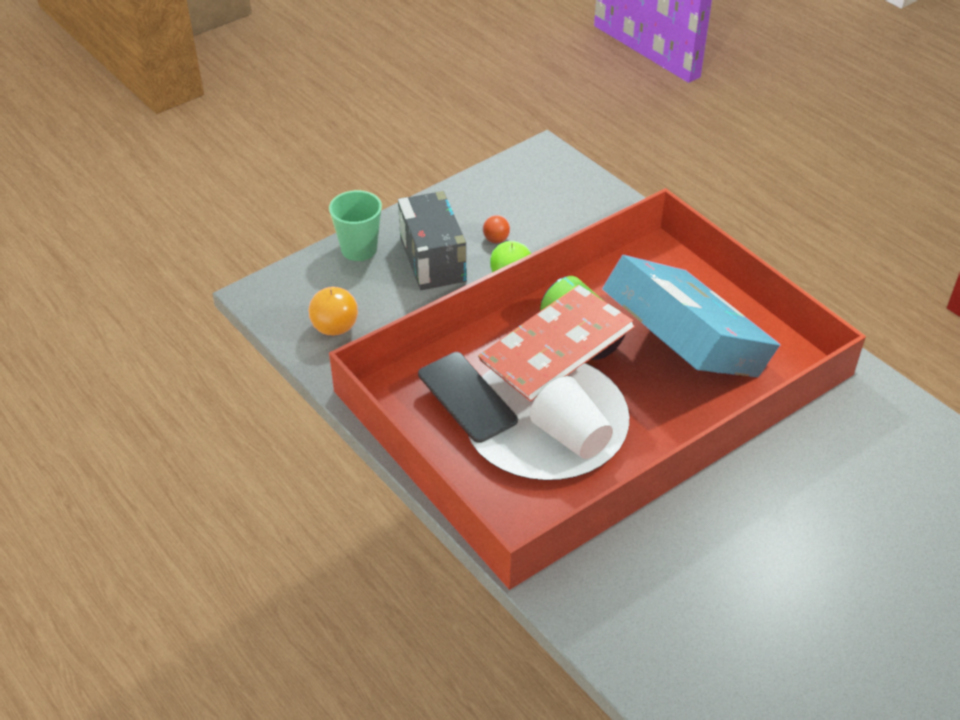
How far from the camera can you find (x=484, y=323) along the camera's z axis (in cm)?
178.7

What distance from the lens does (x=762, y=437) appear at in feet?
5.378

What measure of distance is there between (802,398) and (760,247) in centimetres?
133.8

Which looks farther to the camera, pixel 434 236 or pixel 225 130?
pixel 225 130

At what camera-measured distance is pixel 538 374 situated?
160.9 centimetres

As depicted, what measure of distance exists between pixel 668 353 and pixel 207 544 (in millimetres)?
1043

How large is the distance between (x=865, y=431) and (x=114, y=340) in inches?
67.09

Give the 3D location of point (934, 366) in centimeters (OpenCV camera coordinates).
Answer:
(97.8, 1.4, 266.3)

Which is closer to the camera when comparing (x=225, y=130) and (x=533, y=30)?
(x=225, y=130)

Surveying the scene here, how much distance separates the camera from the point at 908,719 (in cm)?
135.5

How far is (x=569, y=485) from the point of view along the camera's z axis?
5.180 feet

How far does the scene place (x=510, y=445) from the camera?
161.9 cm

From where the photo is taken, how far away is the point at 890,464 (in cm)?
160.7

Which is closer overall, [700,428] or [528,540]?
[528,540]

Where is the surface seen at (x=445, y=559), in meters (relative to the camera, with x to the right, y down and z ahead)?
(-0.064, 0.373, 2.313)

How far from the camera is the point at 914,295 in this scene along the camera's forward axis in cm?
282.1

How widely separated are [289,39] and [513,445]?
2.302 m
